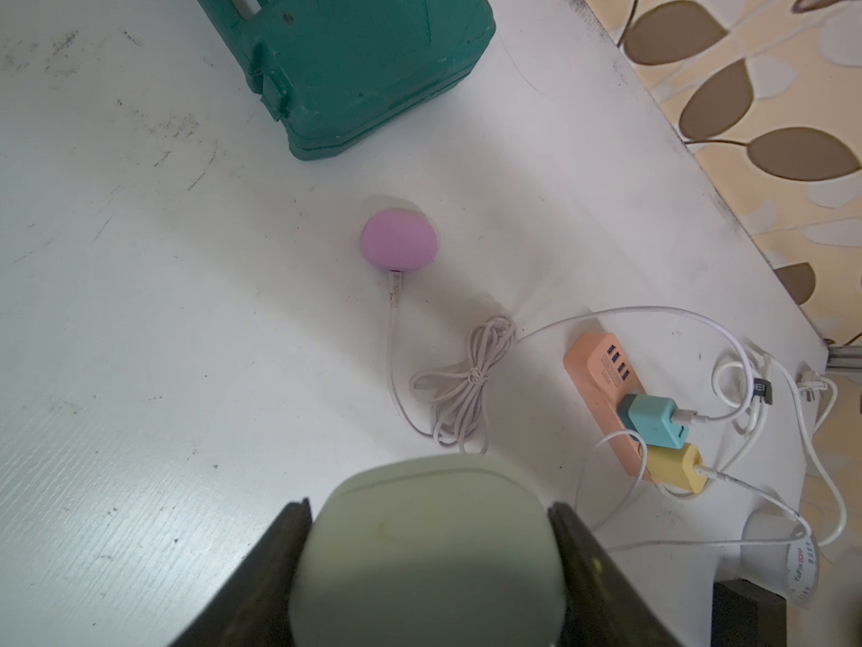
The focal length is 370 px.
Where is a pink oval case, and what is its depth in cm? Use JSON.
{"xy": [399, 239], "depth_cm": 28.1}
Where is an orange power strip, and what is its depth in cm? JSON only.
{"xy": [600, 373], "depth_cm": 35.9}
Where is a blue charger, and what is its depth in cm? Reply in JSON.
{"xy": [652, 420], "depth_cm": 33.4}
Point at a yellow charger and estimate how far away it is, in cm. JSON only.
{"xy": [675, 468], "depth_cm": 34.4}
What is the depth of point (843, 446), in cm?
62.5
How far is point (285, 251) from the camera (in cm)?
26.9
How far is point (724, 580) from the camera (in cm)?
47.0
